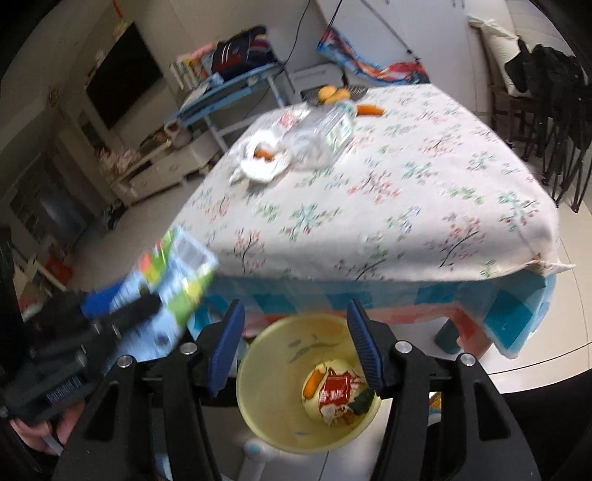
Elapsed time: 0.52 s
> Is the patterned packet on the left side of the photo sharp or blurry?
It looks blurry compared with the tablecloth.
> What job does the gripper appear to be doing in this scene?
It seems to be putting items into a round container below the table.
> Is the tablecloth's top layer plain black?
No, it isn't.
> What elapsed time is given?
0.52 s
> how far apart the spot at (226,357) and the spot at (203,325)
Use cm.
About 31.4 cm.
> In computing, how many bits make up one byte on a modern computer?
Eight bits
